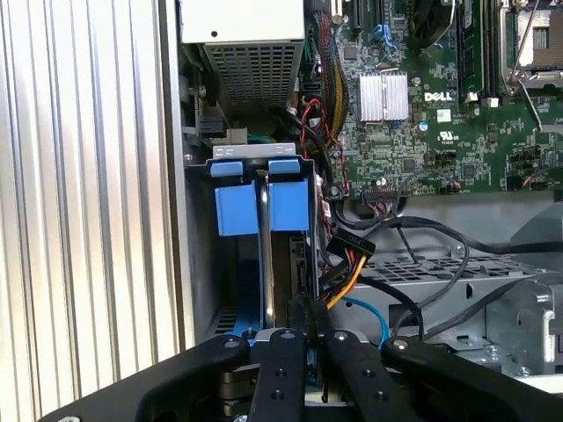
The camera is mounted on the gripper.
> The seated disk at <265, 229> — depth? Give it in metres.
0.19 metres.
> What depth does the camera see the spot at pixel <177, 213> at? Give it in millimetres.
175 millimetres.
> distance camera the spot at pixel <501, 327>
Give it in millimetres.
237 millimetres.
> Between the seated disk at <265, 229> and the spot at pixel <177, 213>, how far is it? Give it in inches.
2 inches.
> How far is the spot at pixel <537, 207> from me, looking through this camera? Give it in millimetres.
348 millimetres.
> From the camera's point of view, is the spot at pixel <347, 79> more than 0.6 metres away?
No.
